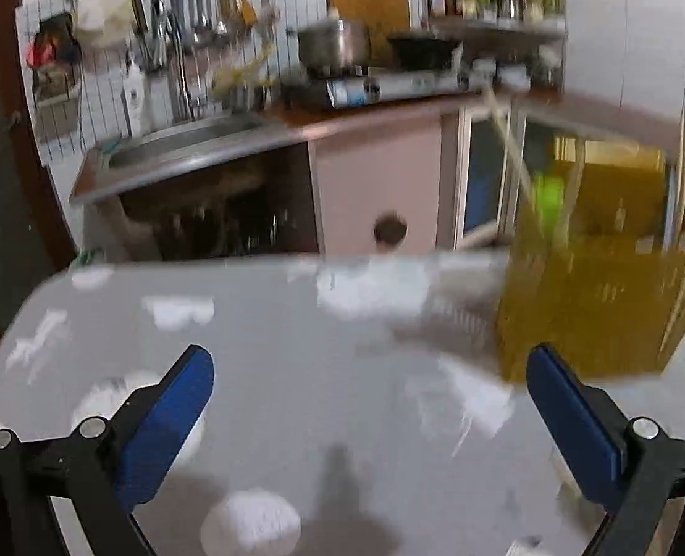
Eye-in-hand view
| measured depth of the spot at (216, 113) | 122.3 centimeters. |
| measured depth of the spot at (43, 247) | 115.8 centimeters. |
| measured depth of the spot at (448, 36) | 119.5 centimeters. |
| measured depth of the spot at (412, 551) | 17.5 centimeters. |
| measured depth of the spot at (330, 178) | 107.6 centimeters. |
